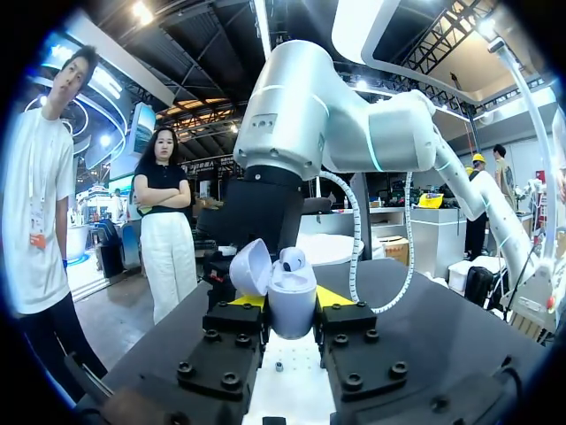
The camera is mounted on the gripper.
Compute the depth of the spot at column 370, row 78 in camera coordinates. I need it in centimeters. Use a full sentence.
The camera is separated from the spot at column 370, row 78 by 262.6 cm.
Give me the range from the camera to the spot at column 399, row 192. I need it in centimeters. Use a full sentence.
The spot at column 399, row 192 sits 454.6 cm from the camera.
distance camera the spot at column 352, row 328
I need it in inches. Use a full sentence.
The spot at column 352, row 328 lies at roughly 2.8 in from the camera.
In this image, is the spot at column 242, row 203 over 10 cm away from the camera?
Yes.
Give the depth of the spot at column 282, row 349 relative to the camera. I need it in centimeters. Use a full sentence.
The camera sees the spot at column 282, row 349 at a depth of 23.0 cm.
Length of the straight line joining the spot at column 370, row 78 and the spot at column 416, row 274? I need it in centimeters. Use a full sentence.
The real-world distance between the spot at column 370, row 78 and the spot at column 416, row 274 is approximately 375.5 cm.
